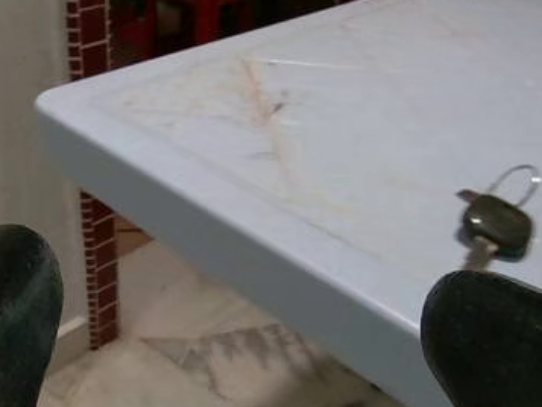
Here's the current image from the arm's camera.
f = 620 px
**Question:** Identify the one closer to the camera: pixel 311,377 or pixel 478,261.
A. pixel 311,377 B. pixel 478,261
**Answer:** B

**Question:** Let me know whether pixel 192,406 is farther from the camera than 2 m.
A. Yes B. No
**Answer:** B

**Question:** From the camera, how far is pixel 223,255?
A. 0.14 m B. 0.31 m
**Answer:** B

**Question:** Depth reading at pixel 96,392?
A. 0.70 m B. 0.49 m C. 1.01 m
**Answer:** C

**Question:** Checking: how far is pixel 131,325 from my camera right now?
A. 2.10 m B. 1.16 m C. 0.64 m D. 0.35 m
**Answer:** B

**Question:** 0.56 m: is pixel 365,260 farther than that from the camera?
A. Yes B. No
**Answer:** B

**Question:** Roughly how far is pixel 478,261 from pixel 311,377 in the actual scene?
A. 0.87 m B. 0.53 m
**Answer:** A

